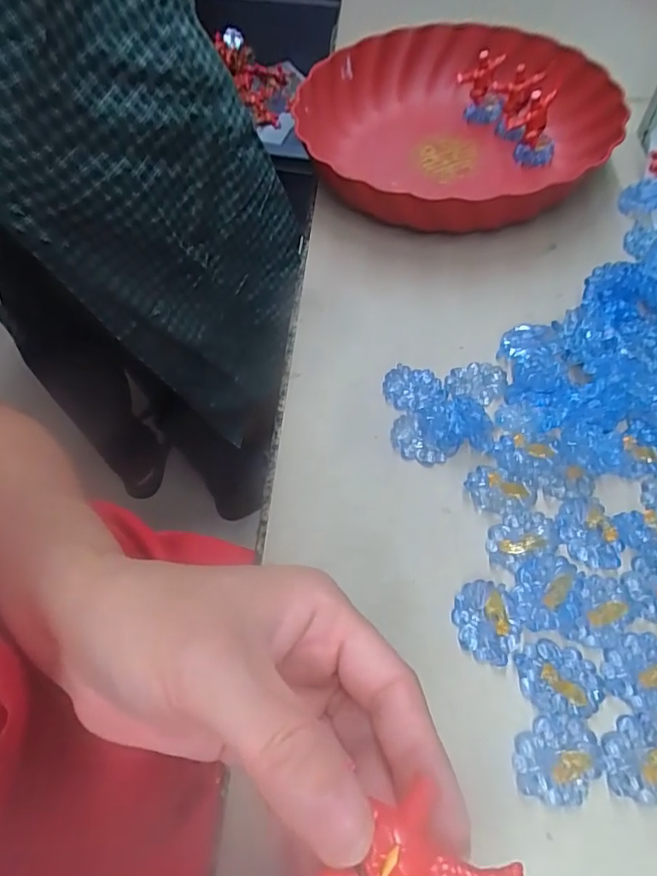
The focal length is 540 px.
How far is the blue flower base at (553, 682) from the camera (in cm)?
24.4
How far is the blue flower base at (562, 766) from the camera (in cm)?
22.7
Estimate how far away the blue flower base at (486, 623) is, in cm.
26.0
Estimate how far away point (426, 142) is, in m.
0.398
